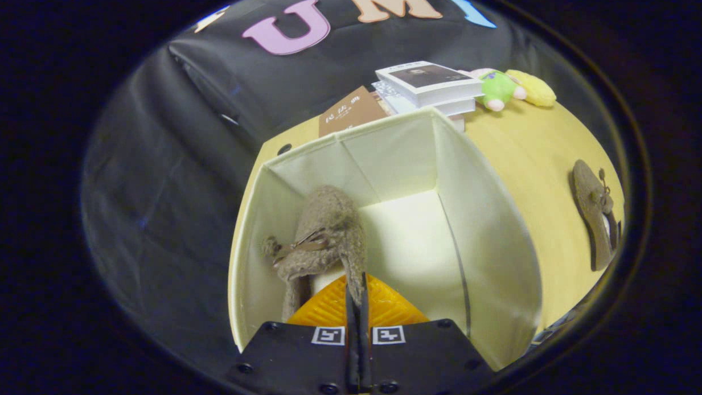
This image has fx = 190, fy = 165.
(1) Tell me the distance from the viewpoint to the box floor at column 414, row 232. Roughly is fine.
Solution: 0.25 metres.
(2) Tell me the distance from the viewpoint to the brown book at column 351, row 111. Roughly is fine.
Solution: 0.40 metres.
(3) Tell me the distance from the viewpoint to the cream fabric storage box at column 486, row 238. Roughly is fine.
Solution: 0.11 metres.
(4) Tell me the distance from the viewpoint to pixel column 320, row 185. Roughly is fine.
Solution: 0.24 metres.
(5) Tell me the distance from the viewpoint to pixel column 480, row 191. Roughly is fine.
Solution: 0.11 metres.
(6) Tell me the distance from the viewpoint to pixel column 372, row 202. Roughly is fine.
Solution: 0.30 metres.
